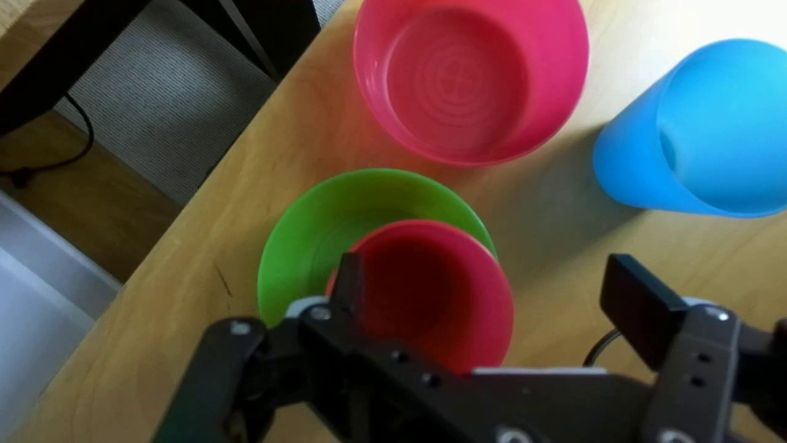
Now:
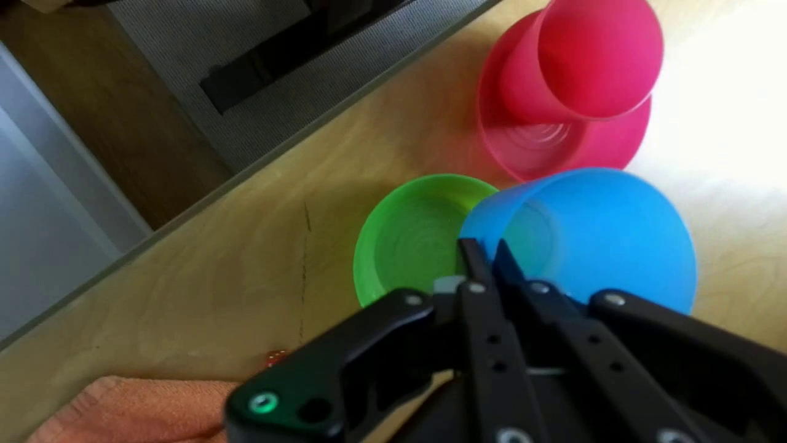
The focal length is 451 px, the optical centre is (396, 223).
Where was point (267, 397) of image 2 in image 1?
on the gripper
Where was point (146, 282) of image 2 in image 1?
[64, 411]
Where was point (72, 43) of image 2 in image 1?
[85, 192]
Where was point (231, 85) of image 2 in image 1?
hidden
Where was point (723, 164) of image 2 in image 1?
hidden
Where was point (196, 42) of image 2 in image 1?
[190, 153]
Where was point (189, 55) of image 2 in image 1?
[187, 167]
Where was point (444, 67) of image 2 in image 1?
[328, 63]
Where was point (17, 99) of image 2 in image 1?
[45, 257]
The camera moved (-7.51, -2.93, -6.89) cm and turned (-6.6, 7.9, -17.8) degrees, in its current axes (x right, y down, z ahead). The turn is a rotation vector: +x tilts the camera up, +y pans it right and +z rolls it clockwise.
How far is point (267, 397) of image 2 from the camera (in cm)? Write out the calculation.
In image 1: it moves with the camera, so can't triangulate
Depth ≈ 8.6 cm
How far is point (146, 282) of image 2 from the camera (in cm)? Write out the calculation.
In image 1: (64, 411)
Lens distortion: small
Corrected for the turn = (64, 411) rotated by (6.6, -7.9, 17.8) degrees = (-71, 244)
Parallax in x = -71 − 146 = -217 px
Pixels from centre = -71 − 396 = -467 px
Depth = (focal length × move right − pixels from centre × move ahead) / parallax = (451 × (-7.51) − (-467) × (-6.89)) / (-217) = (-3387.01 − 3217.63) / (-217) = -6604.64 / (-217) = 30.4 cm
